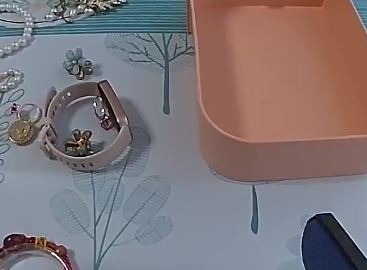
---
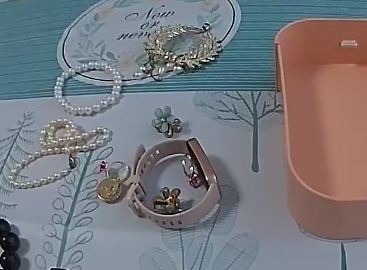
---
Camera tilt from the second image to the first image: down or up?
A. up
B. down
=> B
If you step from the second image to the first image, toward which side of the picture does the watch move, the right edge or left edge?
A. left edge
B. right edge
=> A
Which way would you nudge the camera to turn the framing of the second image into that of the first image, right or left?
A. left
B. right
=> B
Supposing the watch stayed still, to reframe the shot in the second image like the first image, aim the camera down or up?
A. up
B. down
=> B
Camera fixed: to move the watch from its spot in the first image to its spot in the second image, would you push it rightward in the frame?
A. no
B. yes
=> B
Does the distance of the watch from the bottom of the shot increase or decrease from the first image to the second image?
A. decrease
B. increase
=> A
